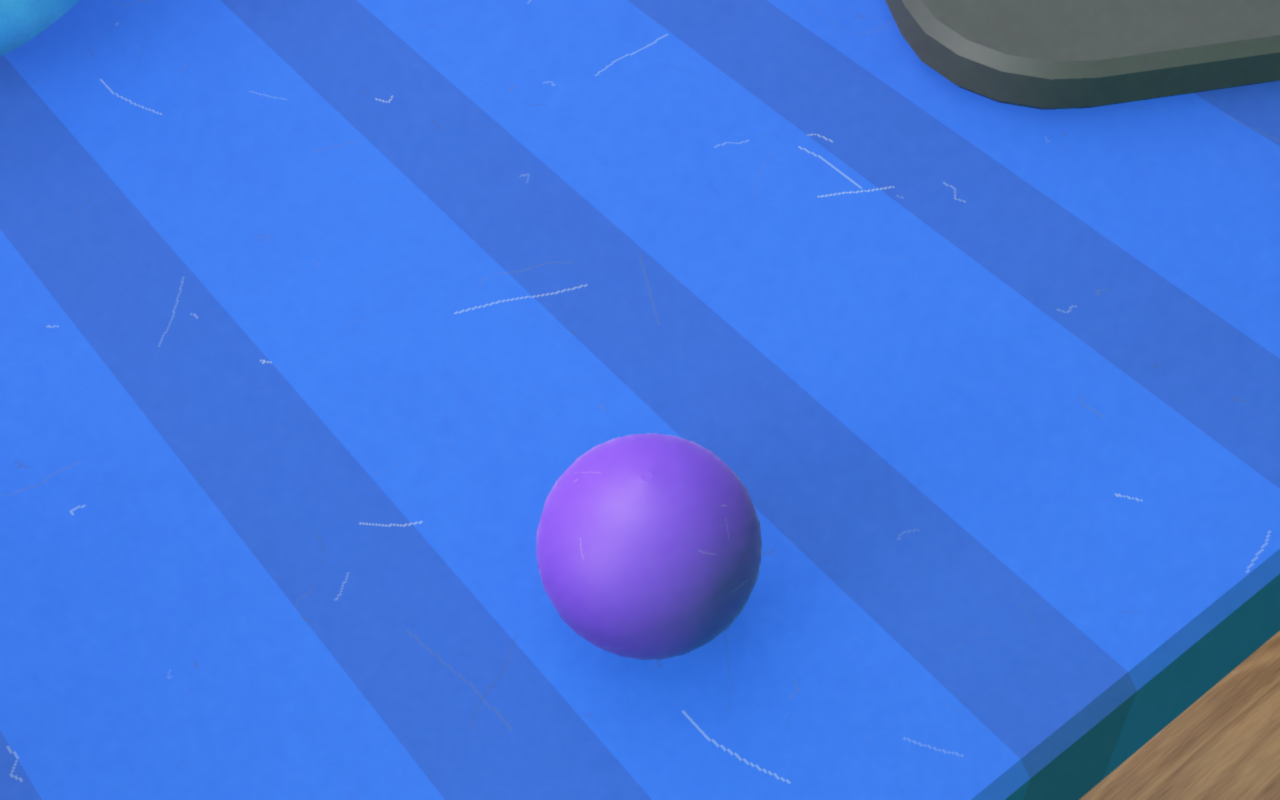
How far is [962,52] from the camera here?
275 mm

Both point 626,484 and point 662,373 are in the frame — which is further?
point 662,373

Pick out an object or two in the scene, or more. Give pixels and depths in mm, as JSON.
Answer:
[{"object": "ball", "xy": [649, 546], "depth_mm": 191}]

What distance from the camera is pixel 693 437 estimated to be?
0.234 meters

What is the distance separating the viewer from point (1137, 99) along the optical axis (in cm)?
27.6

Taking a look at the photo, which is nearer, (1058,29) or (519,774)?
(519,774)

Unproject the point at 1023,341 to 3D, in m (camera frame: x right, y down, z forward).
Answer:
(0.057, -0.009, 0.244)

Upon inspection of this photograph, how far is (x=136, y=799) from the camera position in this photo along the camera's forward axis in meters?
0.199

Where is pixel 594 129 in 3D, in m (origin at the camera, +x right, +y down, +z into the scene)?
(-0.008, -0.045, 0.278)

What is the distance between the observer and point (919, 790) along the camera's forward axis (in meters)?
0.197

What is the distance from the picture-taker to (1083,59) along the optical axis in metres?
0.271

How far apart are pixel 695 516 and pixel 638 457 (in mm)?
10

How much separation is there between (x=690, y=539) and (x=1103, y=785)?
91.0 cm

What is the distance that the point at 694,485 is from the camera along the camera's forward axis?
7.65 inches

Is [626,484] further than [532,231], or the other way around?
[532,231]

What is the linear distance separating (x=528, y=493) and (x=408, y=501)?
17mm

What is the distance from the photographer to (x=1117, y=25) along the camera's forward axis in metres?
0.276

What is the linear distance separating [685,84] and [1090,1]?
0.230 feet
